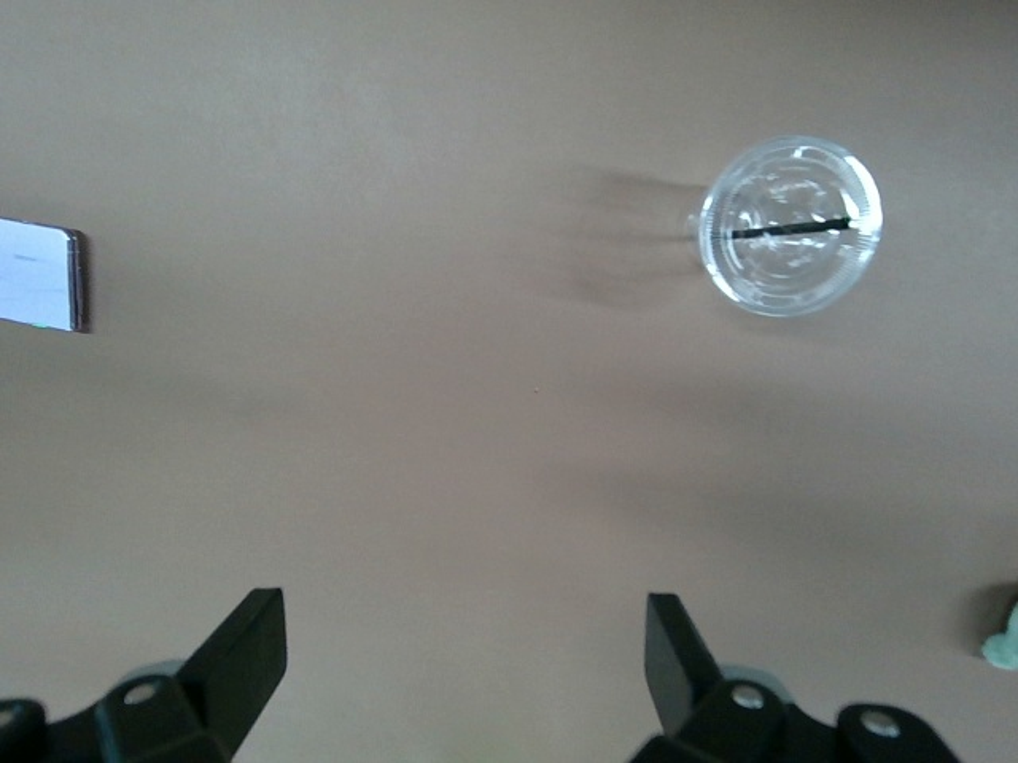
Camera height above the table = 50.4 centimetres.
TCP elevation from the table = 36.1 centimetres.
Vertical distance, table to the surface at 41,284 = 1.6 centimetres.
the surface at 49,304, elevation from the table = 1.6 centimetres.
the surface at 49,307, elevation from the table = 1.7 centimetres.
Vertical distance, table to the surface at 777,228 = 13.6 centimetres.
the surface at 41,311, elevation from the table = 1.6 centimetres.
